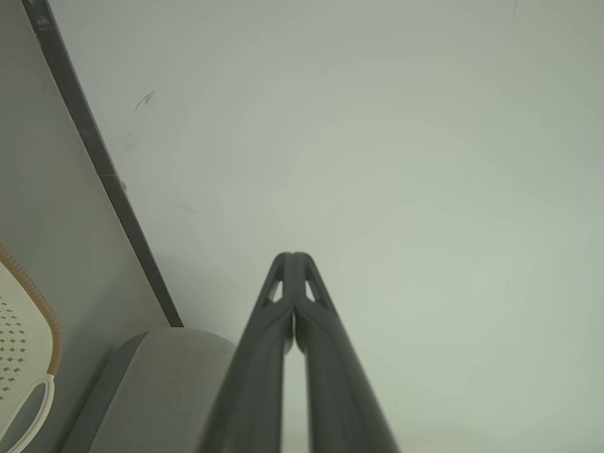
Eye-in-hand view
<question>camera to the point at [234, 86] distance pls</question>
<answer>around 0.625 metres</answer>
<question>Along the viewing direction, how far away is the point at [585, 114]?</question>
<answer>around 0.613 metres</answer>
<question>How far into the scene is the point at [394, 333], counting from the camera?</question>
<answer>around 1.026 metres</answer>
<question>which of the point at [172, 314] and the point at [534, 434] does the camera see from farther away</question>
<answer>the point at [534, 434]</answer>
